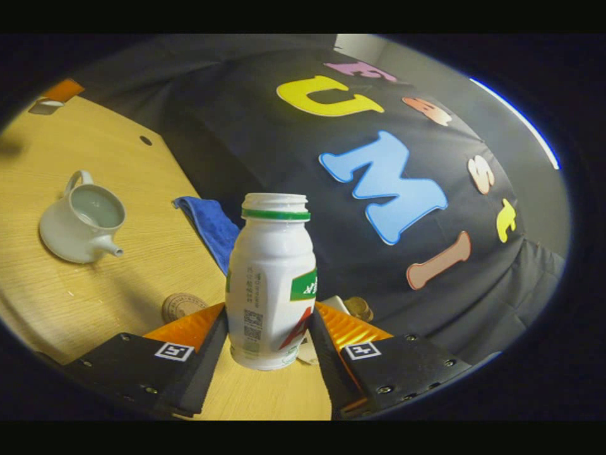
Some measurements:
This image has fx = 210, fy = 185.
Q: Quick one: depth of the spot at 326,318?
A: approximately 11.4 centimeters
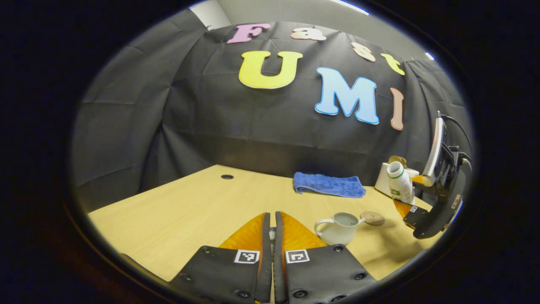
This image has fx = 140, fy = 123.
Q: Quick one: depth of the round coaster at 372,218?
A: approximately 29.6 centimeters
